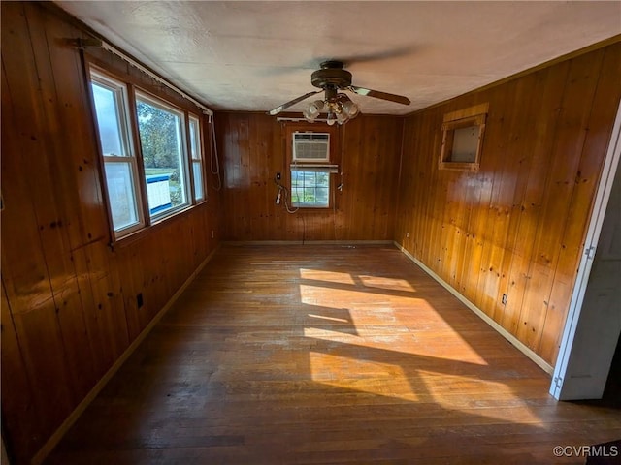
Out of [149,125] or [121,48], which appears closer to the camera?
[121,48]

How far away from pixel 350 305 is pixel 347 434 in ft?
5.05

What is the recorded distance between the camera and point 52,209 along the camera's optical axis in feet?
5.02

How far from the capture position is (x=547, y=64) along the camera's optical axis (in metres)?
2.18

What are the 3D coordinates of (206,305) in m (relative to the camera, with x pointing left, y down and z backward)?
(1.12, 0.78, -3.10)

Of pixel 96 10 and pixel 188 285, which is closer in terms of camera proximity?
pixel 96 10

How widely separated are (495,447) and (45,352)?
245cm

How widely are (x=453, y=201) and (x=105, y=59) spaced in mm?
3583

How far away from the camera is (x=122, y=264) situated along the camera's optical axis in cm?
220

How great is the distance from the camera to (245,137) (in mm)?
4809

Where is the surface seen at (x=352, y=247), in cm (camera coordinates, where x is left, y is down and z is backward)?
(-76, 27, -524)

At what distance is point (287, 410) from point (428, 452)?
0.82m

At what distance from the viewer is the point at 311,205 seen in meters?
5.20

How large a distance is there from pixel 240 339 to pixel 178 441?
0.95 metres

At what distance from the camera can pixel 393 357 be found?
231 centimetres

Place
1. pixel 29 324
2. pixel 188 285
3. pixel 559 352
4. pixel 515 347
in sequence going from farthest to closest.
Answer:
pixel 188 285, pixel 515 347, pixel 559 352, pixel 29 324

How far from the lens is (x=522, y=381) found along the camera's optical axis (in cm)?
209

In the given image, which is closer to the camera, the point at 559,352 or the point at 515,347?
the point at 559,352

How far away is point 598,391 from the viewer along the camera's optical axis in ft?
6.28

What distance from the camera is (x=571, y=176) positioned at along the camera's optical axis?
201 cm

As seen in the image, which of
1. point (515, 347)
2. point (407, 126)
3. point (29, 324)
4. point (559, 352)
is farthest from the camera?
point (407, 126)

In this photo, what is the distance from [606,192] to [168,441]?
279 cm

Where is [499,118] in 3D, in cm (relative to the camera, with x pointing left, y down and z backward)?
(-179, -108, -274)
